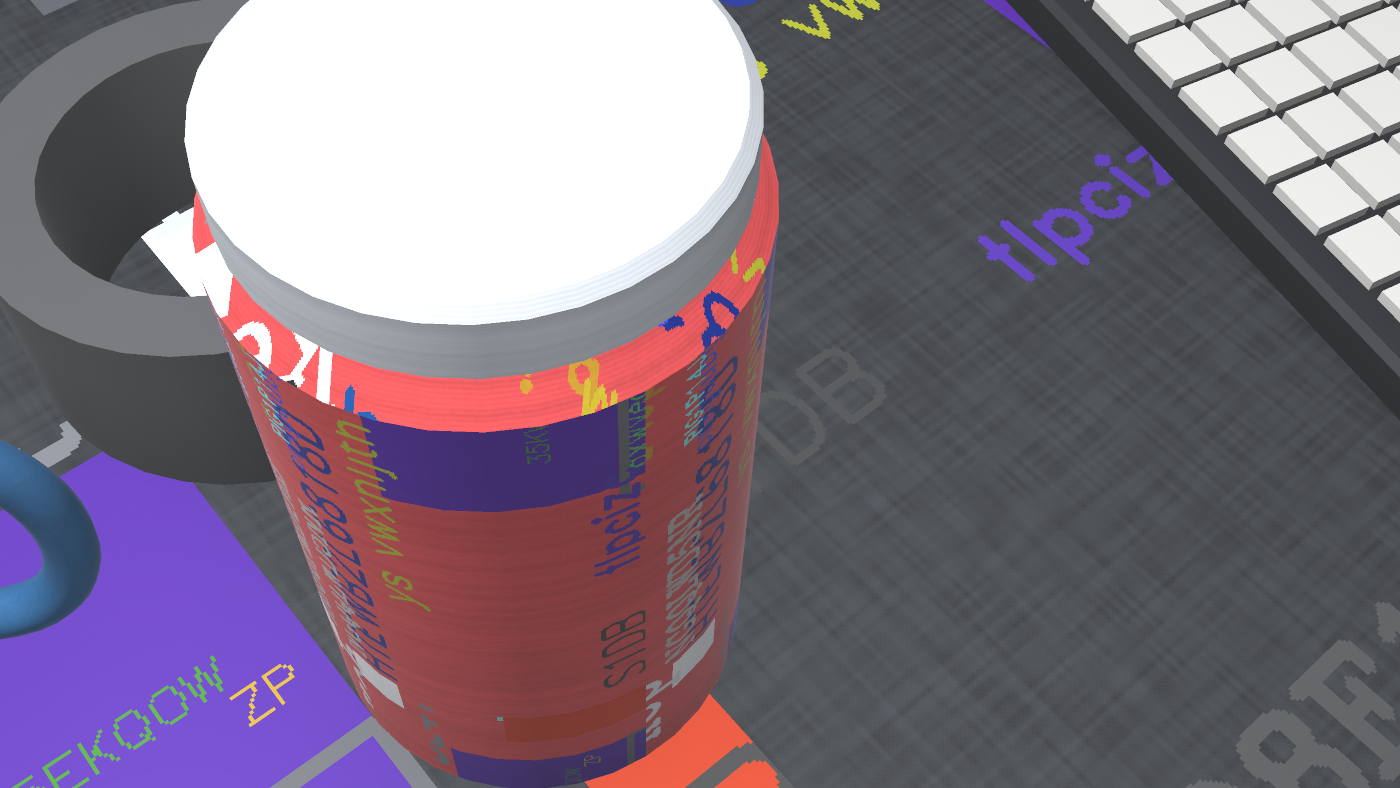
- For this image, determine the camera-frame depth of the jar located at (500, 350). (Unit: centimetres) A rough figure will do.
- approximately 19 cm
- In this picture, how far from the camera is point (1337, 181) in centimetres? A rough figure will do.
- approximately 38 cm
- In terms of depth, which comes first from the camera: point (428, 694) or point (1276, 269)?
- point (428, 694)
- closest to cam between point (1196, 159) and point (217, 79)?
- point (217, 79)
